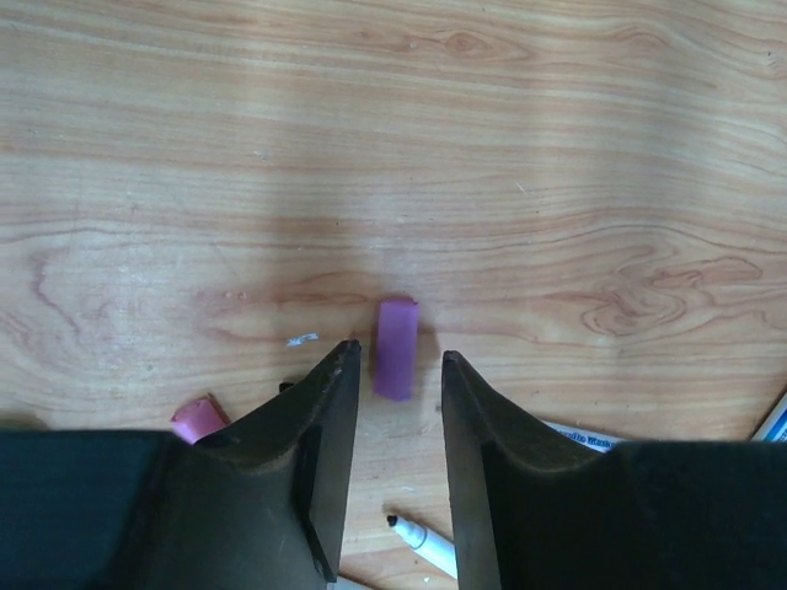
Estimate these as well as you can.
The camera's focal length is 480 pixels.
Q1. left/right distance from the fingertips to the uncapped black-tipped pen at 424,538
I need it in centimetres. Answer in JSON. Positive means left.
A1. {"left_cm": -1.0}

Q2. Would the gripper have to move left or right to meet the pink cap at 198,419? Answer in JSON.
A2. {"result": "left"}

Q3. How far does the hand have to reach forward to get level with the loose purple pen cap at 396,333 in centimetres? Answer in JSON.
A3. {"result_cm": 0.6}

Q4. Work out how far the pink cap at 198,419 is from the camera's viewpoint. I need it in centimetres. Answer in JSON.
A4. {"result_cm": 13.7}

